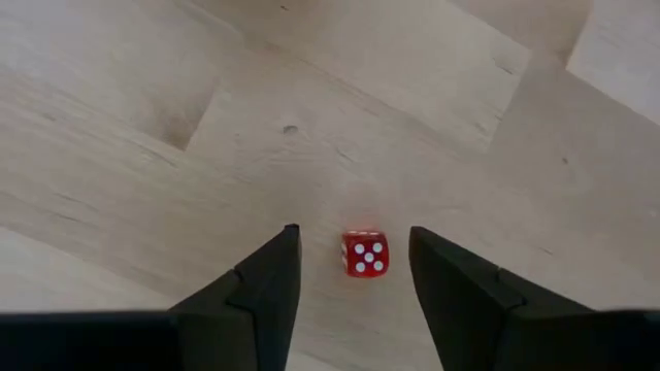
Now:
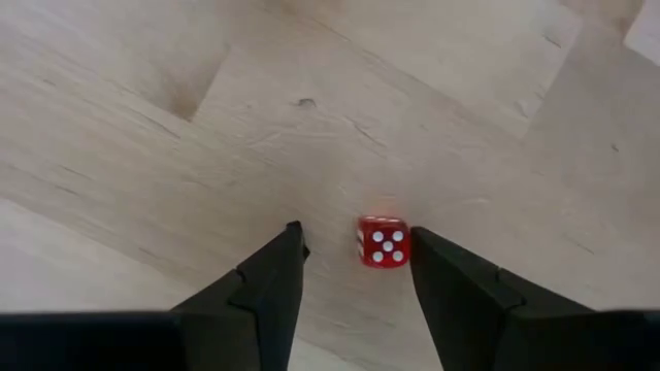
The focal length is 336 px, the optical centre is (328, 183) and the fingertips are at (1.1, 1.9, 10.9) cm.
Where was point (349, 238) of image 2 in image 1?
[333, 251]
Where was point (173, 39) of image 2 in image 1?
[166, 75]
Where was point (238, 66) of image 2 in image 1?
[227, 99]
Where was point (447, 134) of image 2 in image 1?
[417, 153]
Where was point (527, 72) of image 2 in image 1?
[485, 97]
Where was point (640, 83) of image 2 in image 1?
[583, 103]
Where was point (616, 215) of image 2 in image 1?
[573, 222]
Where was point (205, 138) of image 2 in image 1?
[198, 165]
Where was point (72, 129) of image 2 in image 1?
[75, 160]
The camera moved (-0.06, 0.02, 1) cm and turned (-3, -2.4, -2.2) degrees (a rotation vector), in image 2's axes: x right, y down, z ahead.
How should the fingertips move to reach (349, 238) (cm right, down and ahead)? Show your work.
In image 1: (333, 251)
Lens distortion: small
With the camera's turn undone = (333, 251) rotated by (3, 2.4, 2.2) degrees = (345, 233)
Disparity in y = 233 − 238 = -5 px, too small to triangulate
Depth by eye ≈ 10.6 cm
Right of the camera = (x − centre x) × depth / focal length = (349 − 328) × 10.6 / 336 = 0.7 cm
Down from the camera = (y − centre y) × depth / focal length = (238 − 183) × 10.6 / 336 = 1.7 cm
Offset = (right, down, depth) − fingertips = (0.7, 1.7, 10.6) − (1.1, 1.9, 10.9) = (-0.4, -0.2, -0.3) cm
Between the fingers? yes
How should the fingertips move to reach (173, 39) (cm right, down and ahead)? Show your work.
In image 1: (166, 75)
Lens distortion: small
With the camera's turn undone = (166, 75) rotated by (3, 2.4, 2.2) degrees = (185, 52)
Disparity in y = 52 − 39 = 13 px
Pixels from centre = 52 − 183 = -131 px
Depth = (focal length × move down − pixels from centre × move ahead) / disparity = (336 × 0.02 − (-131) × 1) / 13 = (6.72 − (-131)) / 13 = 137.72 / 13 = 10.6 cm
Right of the camera = (x − centre x) × depth / focal length = (173 − 328) × 10.6 / 336 = -4.9 cm
Down from the camera = (y − centre y) × depth / focal length = (39 − 183) × 10.6 / 336 = -4.5 cm
Offset = (right, down, depth) − fingertips = (-4.9, -4.5, 10.6) − (1.1, 1.9, 10.9) = (-6.0, -6.4, -0.3) cm
Between the fingers? no
